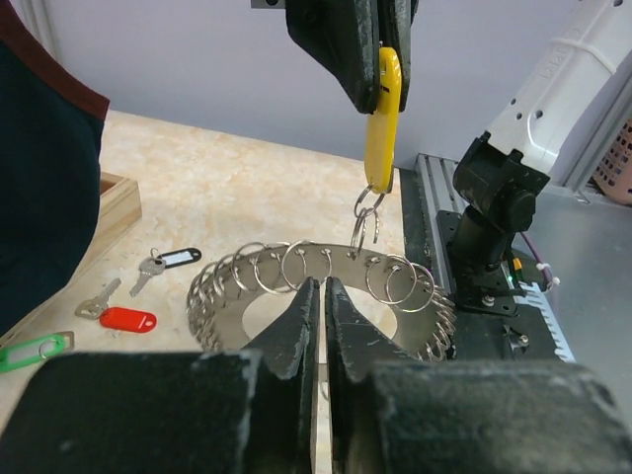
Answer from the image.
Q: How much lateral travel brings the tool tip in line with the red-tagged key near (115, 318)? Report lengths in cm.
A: left: 18.5 cm
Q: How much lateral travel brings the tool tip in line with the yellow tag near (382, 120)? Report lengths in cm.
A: right: 1.9 cm
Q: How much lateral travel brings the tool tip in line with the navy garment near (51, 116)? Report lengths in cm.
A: left: 17.6 cm
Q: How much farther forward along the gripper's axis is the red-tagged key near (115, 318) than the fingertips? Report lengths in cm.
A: about 8.1 cm
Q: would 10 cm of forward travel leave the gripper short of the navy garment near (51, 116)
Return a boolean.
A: true
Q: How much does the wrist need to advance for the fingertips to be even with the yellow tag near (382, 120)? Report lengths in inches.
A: about 1.1 in
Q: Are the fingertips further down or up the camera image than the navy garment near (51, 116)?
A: down
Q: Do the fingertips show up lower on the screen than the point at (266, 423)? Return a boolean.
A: false
